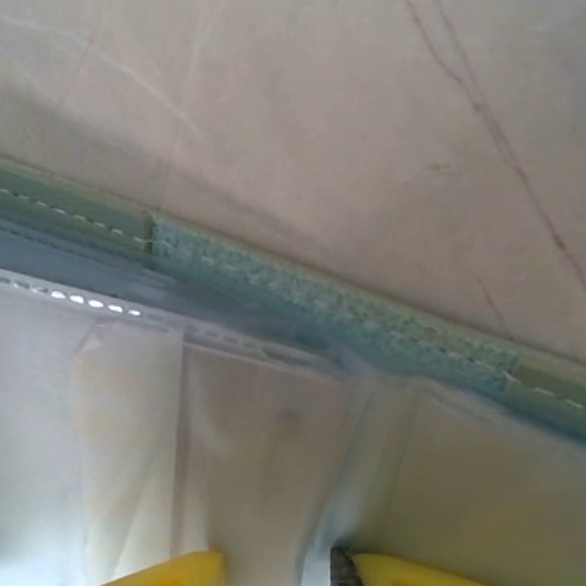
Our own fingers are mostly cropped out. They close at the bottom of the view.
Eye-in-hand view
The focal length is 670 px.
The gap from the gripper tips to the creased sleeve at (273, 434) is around 1.0 in.
